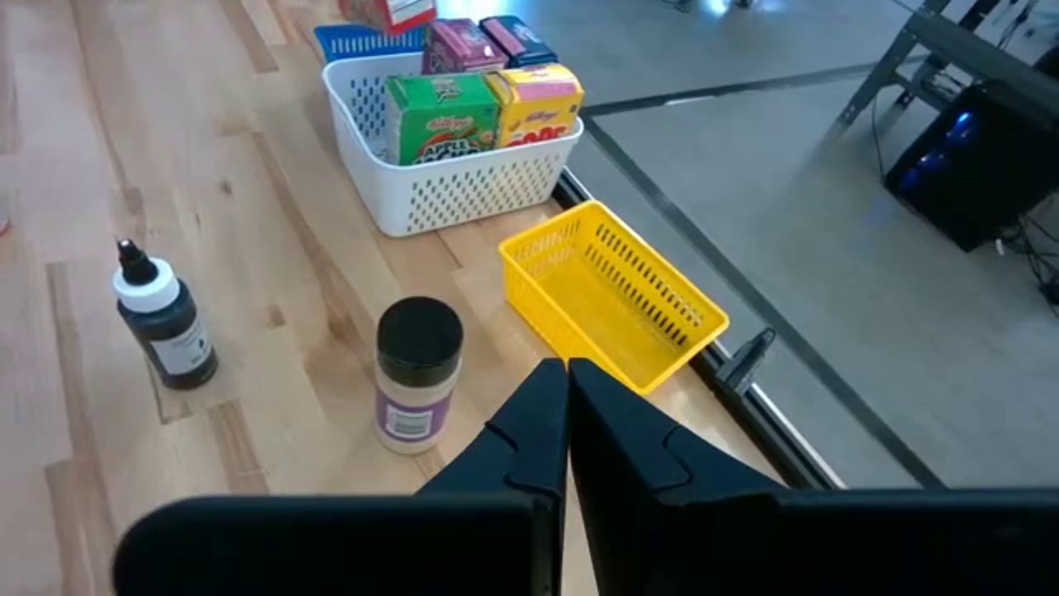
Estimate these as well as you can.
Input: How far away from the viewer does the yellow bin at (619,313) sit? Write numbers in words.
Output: forty-six centimetres
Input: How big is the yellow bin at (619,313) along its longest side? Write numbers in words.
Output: sixteen centimetres
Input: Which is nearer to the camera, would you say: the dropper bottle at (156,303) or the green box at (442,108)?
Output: the dropper bottle
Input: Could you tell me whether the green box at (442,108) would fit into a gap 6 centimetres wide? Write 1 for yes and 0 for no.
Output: 0
